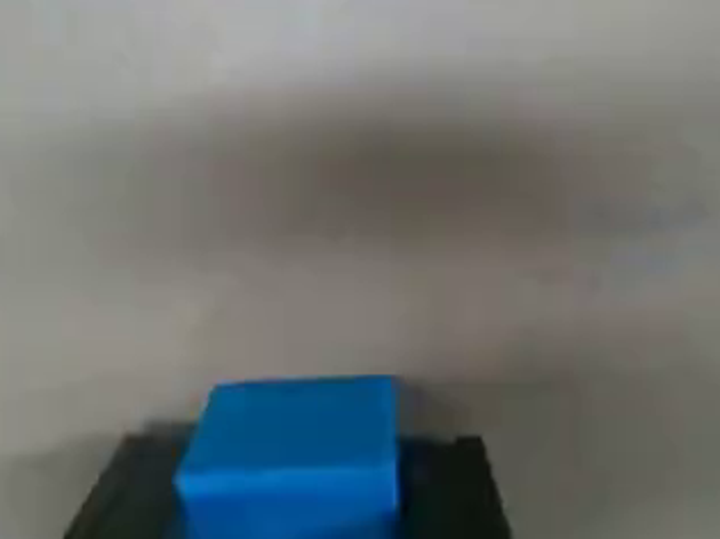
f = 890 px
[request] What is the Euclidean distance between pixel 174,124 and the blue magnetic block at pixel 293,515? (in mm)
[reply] Around 72 mm.
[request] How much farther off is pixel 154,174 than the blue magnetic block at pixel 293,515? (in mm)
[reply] Around 31 mm.
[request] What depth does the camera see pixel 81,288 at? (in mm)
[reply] Around 167 mm.
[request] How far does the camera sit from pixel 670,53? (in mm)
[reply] Around 153 mm.
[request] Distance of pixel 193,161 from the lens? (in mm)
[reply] Around 160 mm.
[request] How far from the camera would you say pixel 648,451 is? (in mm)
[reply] Around 174 mm.
